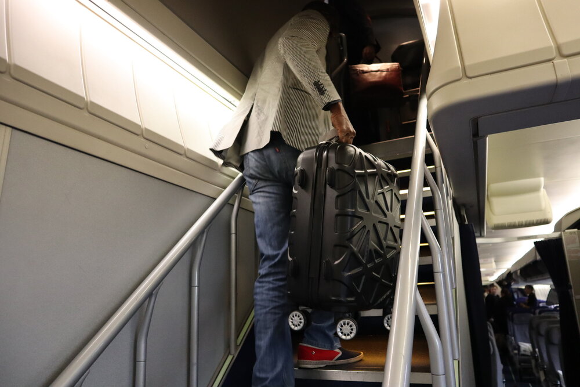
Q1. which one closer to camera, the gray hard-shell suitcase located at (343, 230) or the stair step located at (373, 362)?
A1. The gray hard-shell suitcase.

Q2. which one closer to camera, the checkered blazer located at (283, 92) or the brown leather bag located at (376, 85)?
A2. The checkered blazer.

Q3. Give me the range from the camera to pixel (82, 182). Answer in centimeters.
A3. 149 centimeters.

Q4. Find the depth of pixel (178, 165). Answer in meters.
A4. 1.86 meters.

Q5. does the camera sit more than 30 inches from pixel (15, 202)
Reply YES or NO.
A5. YES.

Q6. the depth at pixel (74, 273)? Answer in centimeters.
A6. 143 centimeters.

